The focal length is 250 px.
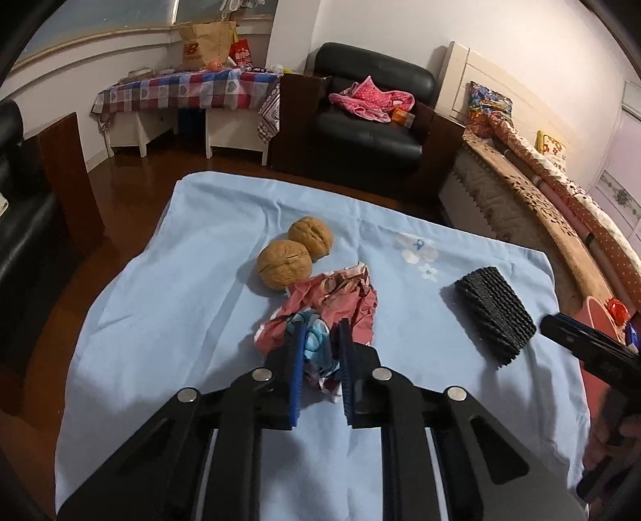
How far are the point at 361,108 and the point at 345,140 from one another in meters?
0.246

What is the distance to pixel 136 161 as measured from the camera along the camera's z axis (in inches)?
45.59

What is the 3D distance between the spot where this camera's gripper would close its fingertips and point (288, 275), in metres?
0.045

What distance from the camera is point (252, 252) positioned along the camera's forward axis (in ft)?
0.616

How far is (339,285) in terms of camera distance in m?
0.153

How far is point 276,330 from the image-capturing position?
12.8cm

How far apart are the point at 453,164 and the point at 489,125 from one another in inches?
18.51

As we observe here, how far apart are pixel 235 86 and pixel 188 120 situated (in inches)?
29.23

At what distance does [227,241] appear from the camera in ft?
0.609

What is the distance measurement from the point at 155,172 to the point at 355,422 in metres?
1.531

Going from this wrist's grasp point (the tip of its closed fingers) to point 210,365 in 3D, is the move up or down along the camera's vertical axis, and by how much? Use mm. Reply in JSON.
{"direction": "down", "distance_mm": 25}

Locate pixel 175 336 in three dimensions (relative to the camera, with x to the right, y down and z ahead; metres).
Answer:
(-0.091, 0.045, 0.128)

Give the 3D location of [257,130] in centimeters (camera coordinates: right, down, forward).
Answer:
(-33.5, -69.6, 111.5)

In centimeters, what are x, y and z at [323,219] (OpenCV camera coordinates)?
(0.1, -4.1, 22.3)

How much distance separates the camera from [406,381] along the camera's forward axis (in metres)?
0.072

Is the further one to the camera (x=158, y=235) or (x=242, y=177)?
(x=242, y=177)

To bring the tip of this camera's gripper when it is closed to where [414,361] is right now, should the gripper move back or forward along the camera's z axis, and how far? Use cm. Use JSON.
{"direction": "forward", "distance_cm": 2.7}

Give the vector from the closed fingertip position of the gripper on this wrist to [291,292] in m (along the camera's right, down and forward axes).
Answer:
(-0.019, -0.017, 0.020)

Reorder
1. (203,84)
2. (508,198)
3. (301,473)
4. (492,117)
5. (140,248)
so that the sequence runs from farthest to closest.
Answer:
(492,117)
(203,84)
(140,248)
(508,198)
(301,473)

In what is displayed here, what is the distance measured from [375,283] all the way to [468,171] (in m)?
1.082

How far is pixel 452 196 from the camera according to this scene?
1086 mm

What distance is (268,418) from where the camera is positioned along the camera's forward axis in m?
0.063

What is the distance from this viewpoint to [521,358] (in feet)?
0.571

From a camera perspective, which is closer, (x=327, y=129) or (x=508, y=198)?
(x=508, y=198)

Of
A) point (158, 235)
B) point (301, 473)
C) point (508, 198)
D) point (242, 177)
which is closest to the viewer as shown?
point (301, 473)

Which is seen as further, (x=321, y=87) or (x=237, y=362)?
(x=321, y=87)

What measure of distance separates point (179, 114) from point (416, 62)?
1758 millimetres
